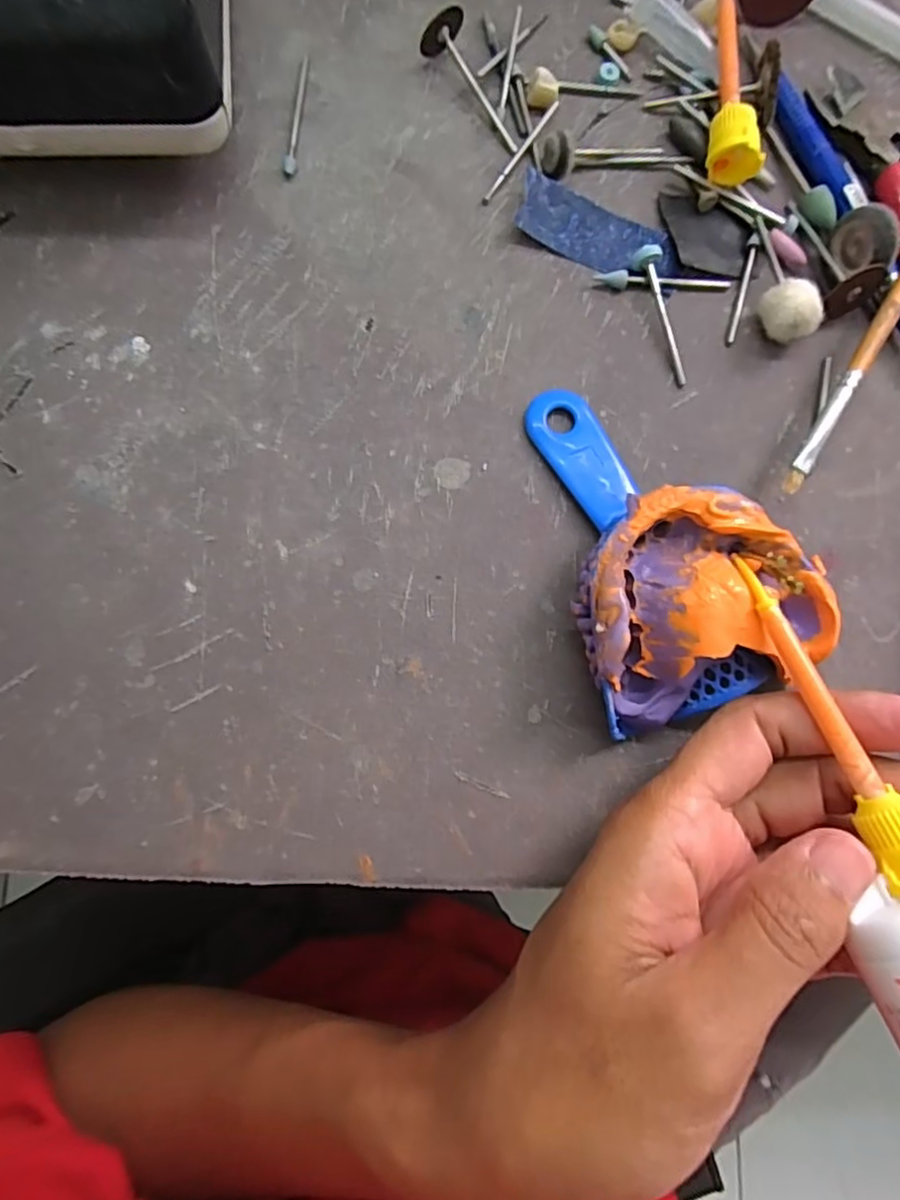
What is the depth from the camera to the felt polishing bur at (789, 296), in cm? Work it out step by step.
Opposite edges: (764, 224), (764, 337)
Physical size across the view ~ 3.8 cm
Apparent size = 337 - 224 = 113 px
Focal length ~ 620 px
Depth = focal length * physical size / apparent size = 620 * 3.8 / 113 = 20.8 cm
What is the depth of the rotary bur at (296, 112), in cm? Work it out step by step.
Opposite edges: (303, 58), (287, 180)
Physical size across the view ~ 4.1 cm
Apparent size = sqrt((303 - 287)**2 + (180 - 58)**2) = 123 px
Depth = focal length * physical size / apparent size = 620 * 4.1 / 123 = 20.7 cm
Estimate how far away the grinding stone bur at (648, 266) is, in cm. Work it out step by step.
Opposite edges: (650, 244), (677, 386)
Physical size across the view ~ 4.8 cm
Apparent size = sqrt((677 - 650)**2 + (386 - 244)**2) = 145 px
Depth = focal length * physical size / apparent size = 620 * 4.8 / 145 = 20.5 cm
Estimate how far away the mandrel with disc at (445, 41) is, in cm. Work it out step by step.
Opposite edges: (451, 5), (511, 155)
Physical size across the view ~ 5.4 cm
Apparent size = sqrt((511 - 451)**2 + (155 - 5)**2) = 162 px
Depth = focal length * physical size / apparent size = 620 * 5.4 / 162 = 20.7 cm
